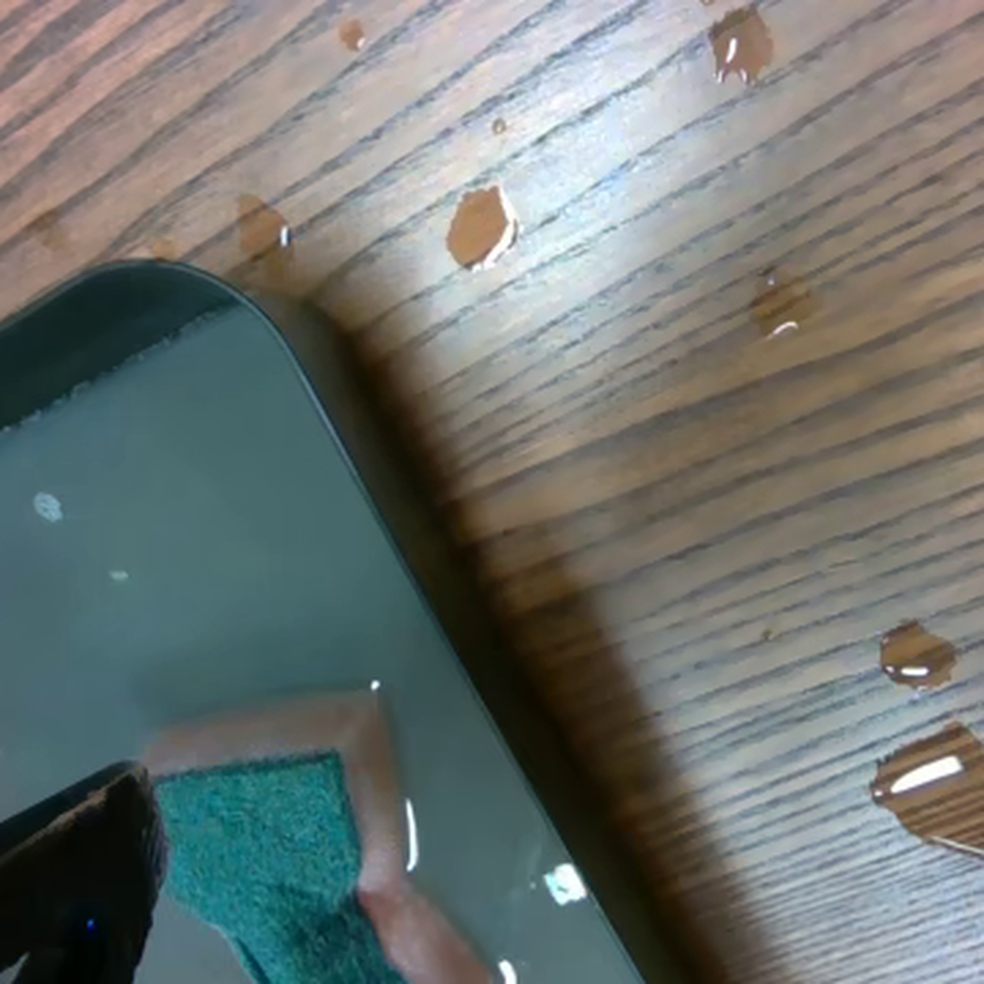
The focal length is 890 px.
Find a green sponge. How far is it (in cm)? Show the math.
Position in the image: (258, 815)
Opposite edges: (188, 905), (359, 859)
Size in the image = √((359 − 188)² + (905 − 859)²) = 177 px
Real size ≈ 4.0 cm
Distance = focal length × real size ÷ size in the image = 890 × 4.0 ÷ 177 = 20.1 cm
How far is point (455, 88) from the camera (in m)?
0.164
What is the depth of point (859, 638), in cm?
18.4
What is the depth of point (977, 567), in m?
0.178
